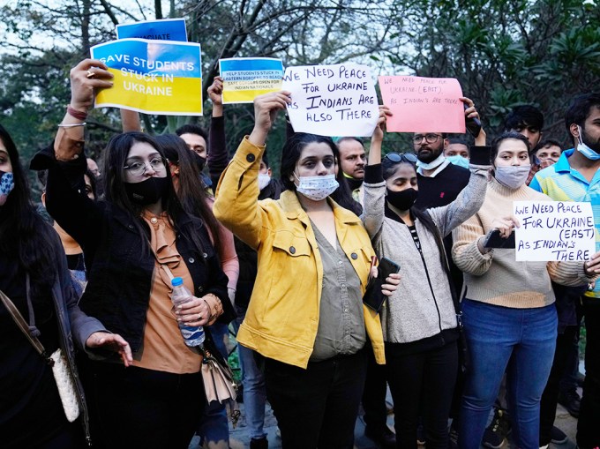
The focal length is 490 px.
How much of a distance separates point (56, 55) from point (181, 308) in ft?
35.9

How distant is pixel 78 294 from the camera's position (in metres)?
2.45

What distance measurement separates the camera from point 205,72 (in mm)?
11062

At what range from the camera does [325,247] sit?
261 cm

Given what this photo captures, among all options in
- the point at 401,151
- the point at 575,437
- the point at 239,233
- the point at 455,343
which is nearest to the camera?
the point at 239,233

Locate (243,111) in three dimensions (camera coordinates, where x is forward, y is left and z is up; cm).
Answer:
(1338, 152, 307)

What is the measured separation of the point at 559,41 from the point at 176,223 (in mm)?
6104

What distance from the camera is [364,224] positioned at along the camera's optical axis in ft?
9.29

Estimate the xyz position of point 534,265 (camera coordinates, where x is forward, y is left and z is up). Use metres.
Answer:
(3.06, -1.46, -0.26)

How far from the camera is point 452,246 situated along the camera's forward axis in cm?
328

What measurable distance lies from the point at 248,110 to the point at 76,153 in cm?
1126

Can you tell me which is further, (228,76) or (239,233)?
(228,76)

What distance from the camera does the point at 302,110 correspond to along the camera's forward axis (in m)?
2.53

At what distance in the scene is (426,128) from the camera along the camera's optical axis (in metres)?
2.88

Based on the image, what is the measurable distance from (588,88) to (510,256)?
529 cm

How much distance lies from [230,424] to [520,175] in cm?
303

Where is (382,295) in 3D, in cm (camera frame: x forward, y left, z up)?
(262, -44, -37)

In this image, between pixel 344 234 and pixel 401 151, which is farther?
pixel 401 151

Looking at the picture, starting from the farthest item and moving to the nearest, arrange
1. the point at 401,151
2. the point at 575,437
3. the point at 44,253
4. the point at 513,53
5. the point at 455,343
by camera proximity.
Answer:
the point at 401,151, the point at 513,53, the point at 575,437, the point at 455,343, the point at 44,253

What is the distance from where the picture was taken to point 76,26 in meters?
9.98

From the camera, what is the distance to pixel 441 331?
9.38ft

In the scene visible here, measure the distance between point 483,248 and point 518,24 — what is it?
19.4 feet
